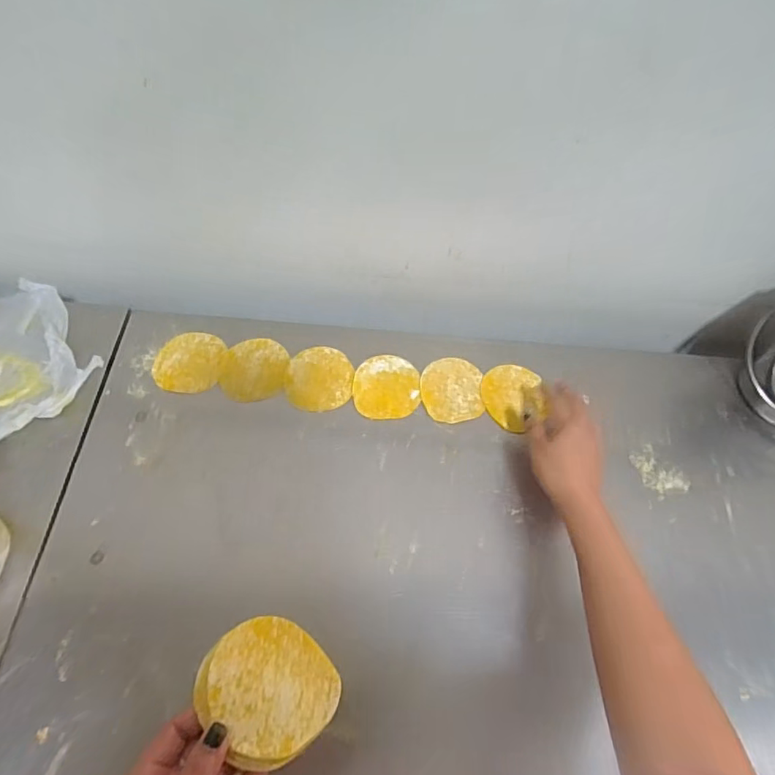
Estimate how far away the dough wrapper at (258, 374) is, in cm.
61.1
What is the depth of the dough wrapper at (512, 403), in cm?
60.9
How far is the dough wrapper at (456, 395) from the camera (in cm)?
61.3
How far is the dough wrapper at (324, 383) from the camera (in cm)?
61.0
